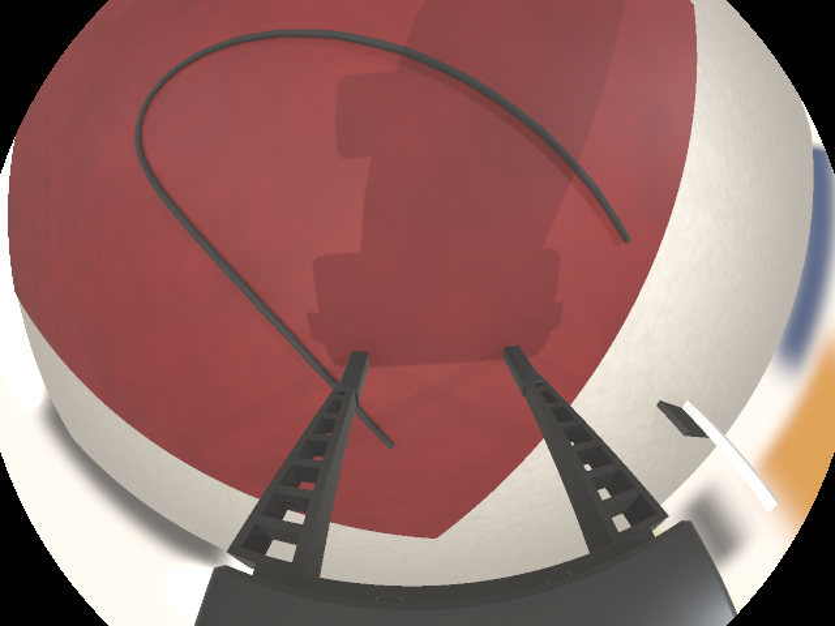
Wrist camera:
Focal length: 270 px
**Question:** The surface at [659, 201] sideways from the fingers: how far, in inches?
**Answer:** Right: 5.9 in

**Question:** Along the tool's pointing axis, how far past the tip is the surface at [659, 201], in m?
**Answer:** 0.005 m

